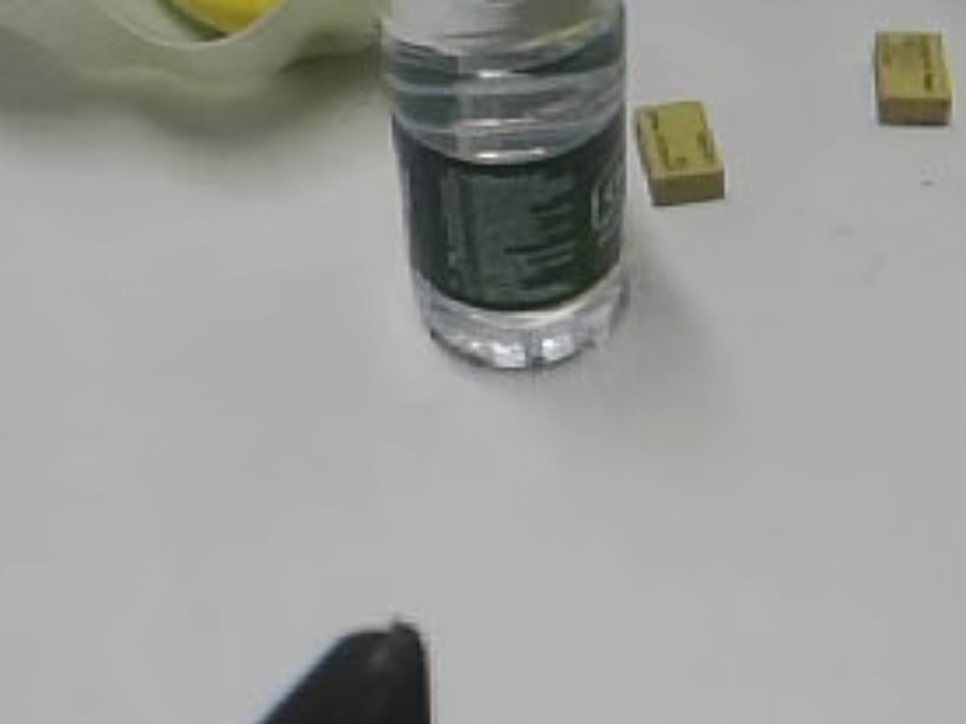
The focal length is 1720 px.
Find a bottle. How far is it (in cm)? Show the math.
Pixel: (502, 29)
Opposite edges: (382, 41), (620, 31)
Apparent size = √((620 - 382)² + (41 - 31)²) = 238 px
Physical size ≈ 5.3 cm
Depth = focal length × physical size / apparent size = 1720 × 5.3 / 238 = 38.3 cm
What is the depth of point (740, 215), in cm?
49.9
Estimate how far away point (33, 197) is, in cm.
49.9
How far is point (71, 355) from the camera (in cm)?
45.8
